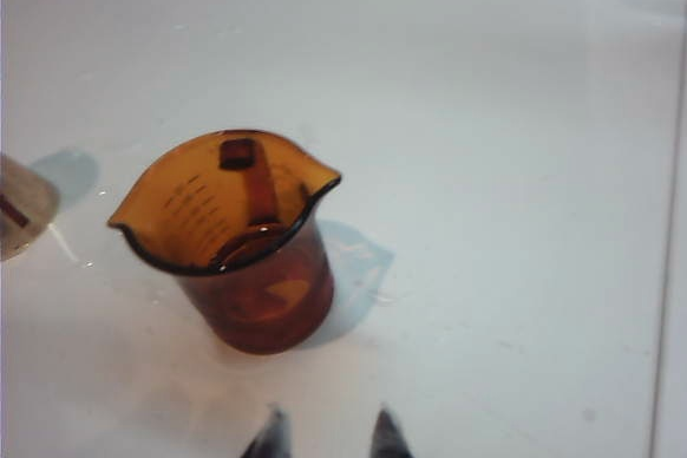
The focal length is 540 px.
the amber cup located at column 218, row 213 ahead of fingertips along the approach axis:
10.4 cm
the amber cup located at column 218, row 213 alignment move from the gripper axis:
left 5.4 cm, down 2.2 cm
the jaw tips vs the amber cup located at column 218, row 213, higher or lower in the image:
lower
